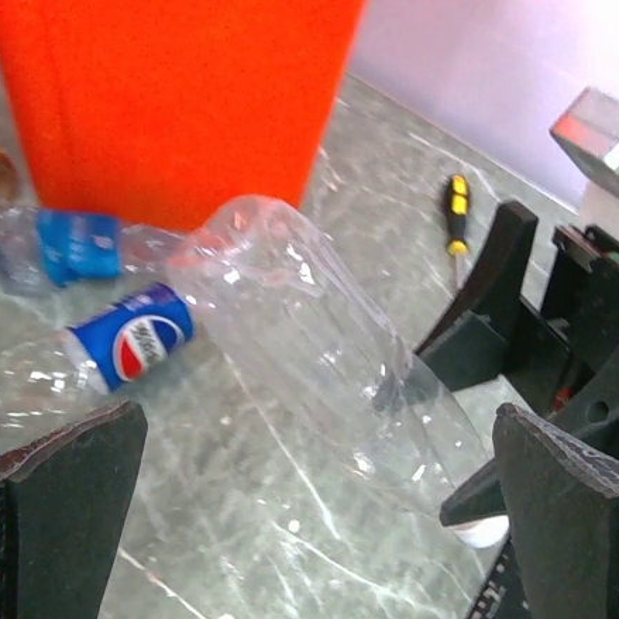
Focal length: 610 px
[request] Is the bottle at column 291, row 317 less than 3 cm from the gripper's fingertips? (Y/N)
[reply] N
